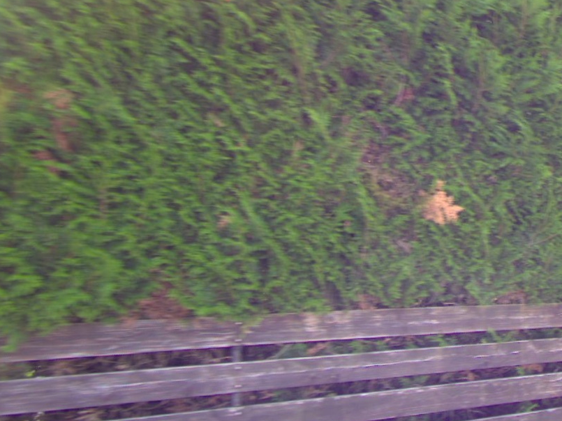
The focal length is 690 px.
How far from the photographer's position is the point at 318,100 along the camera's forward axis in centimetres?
322

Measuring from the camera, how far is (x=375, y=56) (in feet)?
10.8

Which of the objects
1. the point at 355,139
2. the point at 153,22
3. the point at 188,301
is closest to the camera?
the point at 153,22

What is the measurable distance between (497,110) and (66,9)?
195cm

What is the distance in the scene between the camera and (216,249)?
3.20 m

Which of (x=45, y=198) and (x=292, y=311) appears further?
(x=292, y=311)

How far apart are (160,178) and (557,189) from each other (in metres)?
2.18

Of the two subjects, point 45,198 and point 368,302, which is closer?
point 45,198

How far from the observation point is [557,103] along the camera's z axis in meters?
3.66

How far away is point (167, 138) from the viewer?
3.13m

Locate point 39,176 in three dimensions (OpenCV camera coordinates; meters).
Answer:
(-0.91, -0.12, 2.96)

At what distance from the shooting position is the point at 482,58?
3.30 m

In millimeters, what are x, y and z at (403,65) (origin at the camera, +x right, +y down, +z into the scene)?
(592, -681, 3336)

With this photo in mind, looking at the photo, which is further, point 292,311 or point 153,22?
point 292,311

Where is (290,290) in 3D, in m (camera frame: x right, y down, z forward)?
(0.05, 0.36, 3.31)

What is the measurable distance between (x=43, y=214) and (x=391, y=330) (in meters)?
1.69

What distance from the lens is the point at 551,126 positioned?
12.1 ft

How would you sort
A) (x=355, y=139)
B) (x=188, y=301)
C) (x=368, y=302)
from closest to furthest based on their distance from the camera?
1. (x=188, y=301)
2. (x=355, y=139)
3. (x=368, y=302)

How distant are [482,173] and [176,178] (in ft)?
5.24

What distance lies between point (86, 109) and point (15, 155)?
1.01ft

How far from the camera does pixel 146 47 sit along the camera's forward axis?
295cm

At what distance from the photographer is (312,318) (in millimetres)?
3418

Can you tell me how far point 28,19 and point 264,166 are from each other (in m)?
1.06
